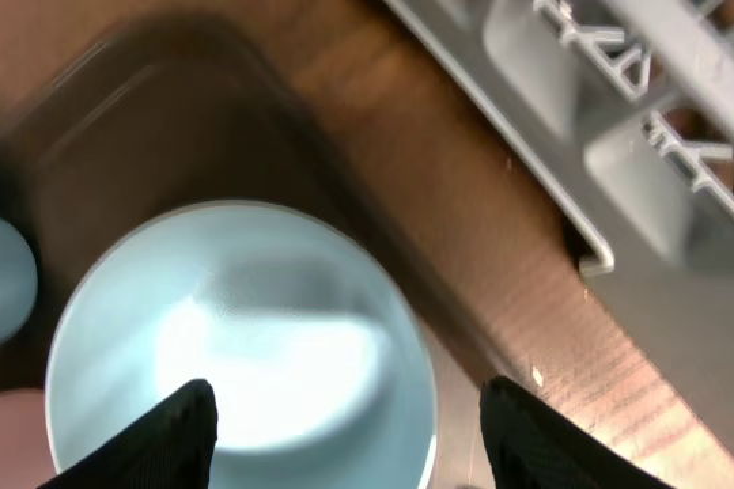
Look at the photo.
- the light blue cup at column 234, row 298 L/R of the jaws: left
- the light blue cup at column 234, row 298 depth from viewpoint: 174 mm
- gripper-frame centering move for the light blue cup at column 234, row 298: left: 44 mm, then down: 23 mm
